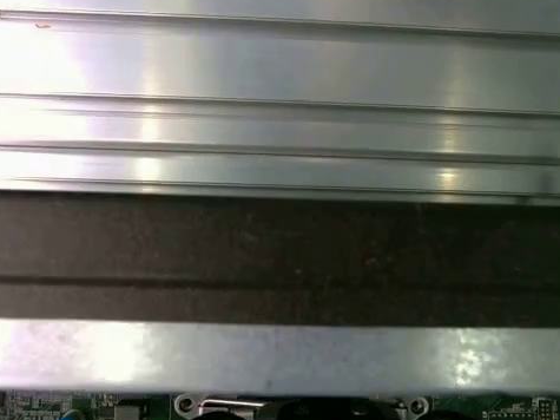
- Depth reading at the case wall at pixel x=295, y=356 (millimeters)? Digits only.
= 44
- Checking: how far is point x=241, y=51 from my camera right now (millimeters)? Digits only.
= 232
- what is distance of point x=416, y=231 to the camera
(in millimeters) Digits only.
= 44
- Tell me how far it is between the case wall at pixel x=295, y=356 and point x=241, y=51. (in millimeters) Digits only.
= 210
- Which is the far one, point x=460, y=106 or point x=126, y=218?
= point x=460, y=106
- Depth reading at point x=93, y=70 (millimeters)? Digits only.
= 230
- Say the depth of point x=258, y=79. (in millimeters) Digits only.
= 232
- Work out how far point x=216, y=163 is from the camera's viewpoint. (in millimeters) Digits only.
= 236
